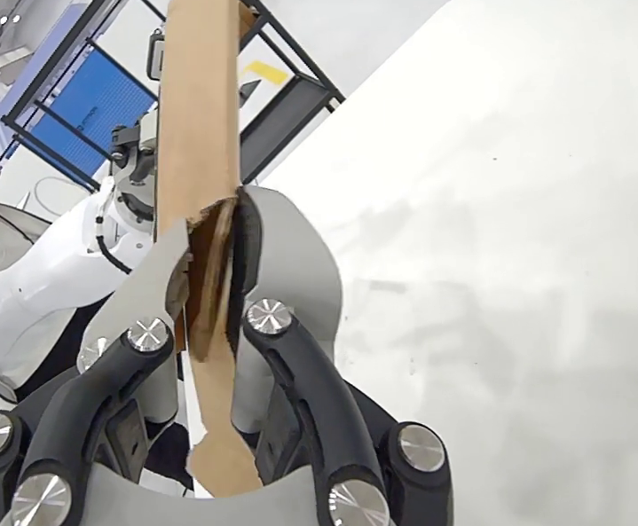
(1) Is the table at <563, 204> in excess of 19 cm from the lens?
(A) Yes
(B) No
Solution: (A)
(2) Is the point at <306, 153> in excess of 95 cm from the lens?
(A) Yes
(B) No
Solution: (B)
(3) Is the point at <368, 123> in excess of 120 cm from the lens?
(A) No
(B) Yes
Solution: (A)
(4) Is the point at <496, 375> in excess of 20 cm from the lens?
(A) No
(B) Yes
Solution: (B)
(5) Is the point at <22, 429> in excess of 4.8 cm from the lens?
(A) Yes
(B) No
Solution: (A)
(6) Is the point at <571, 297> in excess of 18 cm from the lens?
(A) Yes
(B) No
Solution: (A)
